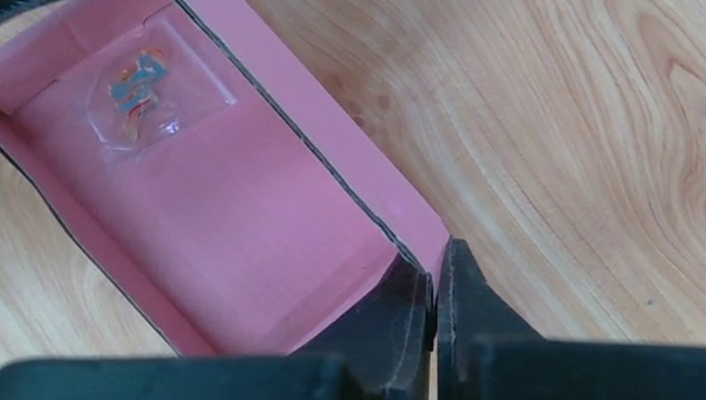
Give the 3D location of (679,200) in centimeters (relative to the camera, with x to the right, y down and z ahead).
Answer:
(12.1, 0.0, 20.7)

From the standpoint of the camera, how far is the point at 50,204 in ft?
0.71

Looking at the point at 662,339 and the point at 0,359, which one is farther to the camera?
the point at 0,359

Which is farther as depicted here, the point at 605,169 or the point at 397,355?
the point at 605,169

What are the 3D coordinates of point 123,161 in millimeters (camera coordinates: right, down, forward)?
(-79, -14, 221)

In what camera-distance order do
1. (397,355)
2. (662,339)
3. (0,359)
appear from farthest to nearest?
1. (0,359)
2. (662,339)
3. (397,355)

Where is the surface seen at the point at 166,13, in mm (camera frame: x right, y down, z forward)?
(-65, -66, 218)

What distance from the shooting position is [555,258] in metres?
0.21

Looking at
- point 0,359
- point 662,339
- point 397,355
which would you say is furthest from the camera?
point 0,359

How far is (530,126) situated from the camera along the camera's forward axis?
0.21 meters

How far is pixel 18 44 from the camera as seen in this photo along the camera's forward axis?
0.666 ft

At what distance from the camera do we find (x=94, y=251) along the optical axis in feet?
0.71

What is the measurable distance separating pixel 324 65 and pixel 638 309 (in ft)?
0.48

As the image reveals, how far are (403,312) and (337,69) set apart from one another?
0.14 meters

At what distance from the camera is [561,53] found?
21.1 cm

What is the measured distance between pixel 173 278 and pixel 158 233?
17 millimetres

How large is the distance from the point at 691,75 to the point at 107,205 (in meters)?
0.22

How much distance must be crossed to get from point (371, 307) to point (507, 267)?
0.414 ft

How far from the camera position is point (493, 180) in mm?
213

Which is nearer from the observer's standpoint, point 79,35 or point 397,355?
point 397,355

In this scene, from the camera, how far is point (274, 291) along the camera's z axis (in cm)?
21.6

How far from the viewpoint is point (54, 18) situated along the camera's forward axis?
0.20 m
